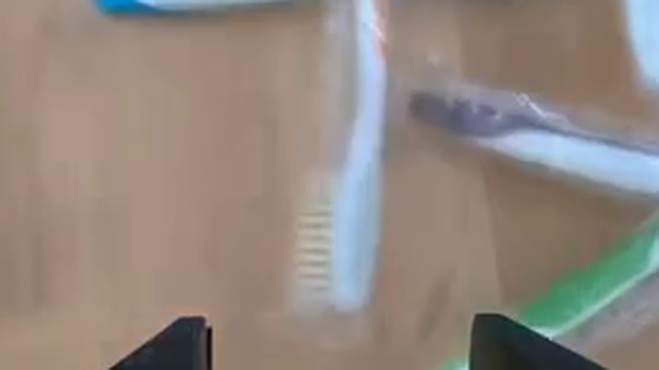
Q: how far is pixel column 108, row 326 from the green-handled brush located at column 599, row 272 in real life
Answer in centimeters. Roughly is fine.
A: 11 centimeters
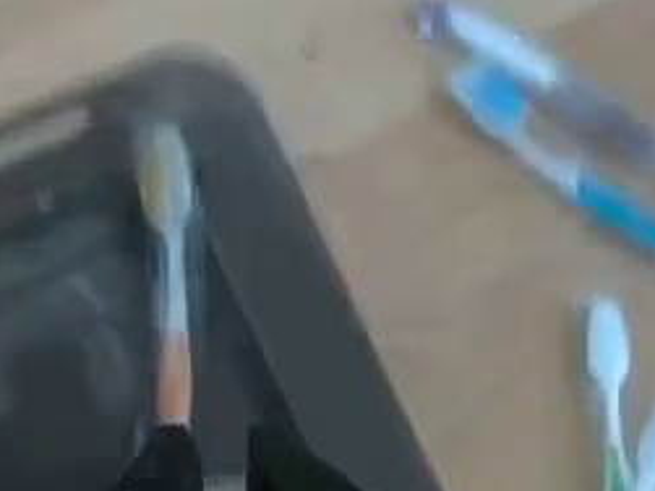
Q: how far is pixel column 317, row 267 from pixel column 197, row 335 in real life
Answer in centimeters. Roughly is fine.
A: 5 centimeters
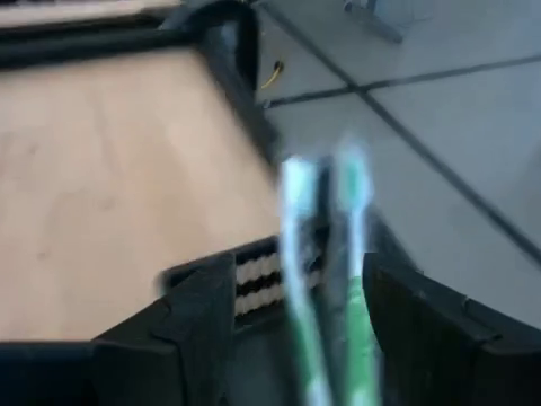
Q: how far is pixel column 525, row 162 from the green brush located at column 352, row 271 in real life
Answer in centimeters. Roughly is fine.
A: 195 centimeters
